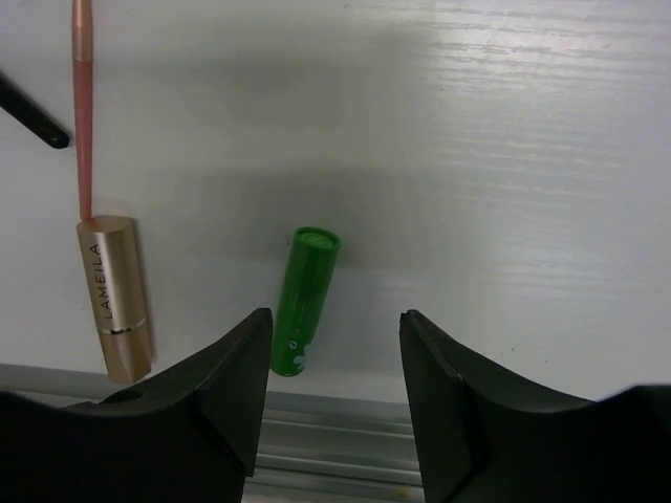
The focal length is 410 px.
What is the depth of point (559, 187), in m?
0.156
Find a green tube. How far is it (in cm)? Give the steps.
Location: (304, 300)
Endpoints: (280, 296), (322, 308)
Size in pixels = √((322 − 280)² + (308 − 296)²) = 44 px
True size ≈ 1.9 cm
Distance from the camera = focal length × true size / size in pixels = 410 × 1.9 / 44 = 17.7 cm
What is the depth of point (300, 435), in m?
0.221
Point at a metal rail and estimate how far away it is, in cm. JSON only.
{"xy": [336, 461], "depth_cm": 22.6}
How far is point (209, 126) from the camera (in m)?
0.161
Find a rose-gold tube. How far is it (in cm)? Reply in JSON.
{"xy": [112, 292], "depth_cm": 17.9}
